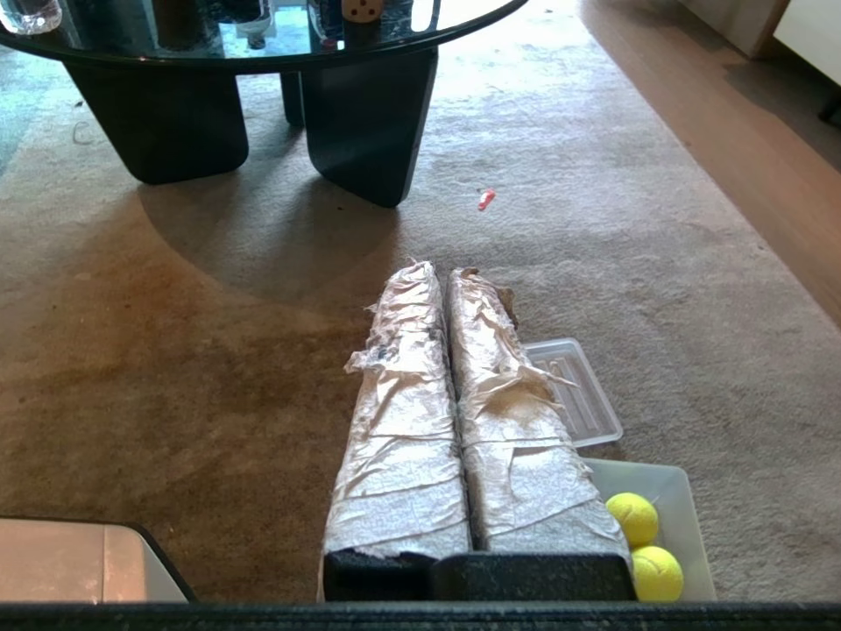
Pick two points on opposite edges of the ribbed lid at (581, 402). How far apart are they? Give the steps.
Real span ≈ 18.7 cm
Edge pixels: (549, 340), (602, 442)
Apparent span = √((602 − 549)² + (442 − 340)²) = 115 px
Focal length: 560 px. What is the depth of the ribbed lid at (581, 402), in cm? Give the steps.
Distance = focal length × real span / apparent span = 560 × 18.7 / 115 = 91.1 cm
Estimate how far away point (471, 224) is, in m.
1.12
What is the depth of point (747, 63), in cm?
163.8
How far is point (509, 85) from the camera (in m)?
1.50
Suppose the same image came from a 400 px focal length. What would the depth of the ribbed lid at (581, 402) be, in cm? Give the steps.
Distance = focal length × real span / apparent span = 400 × 18.7 / 115 = 65.0 cm
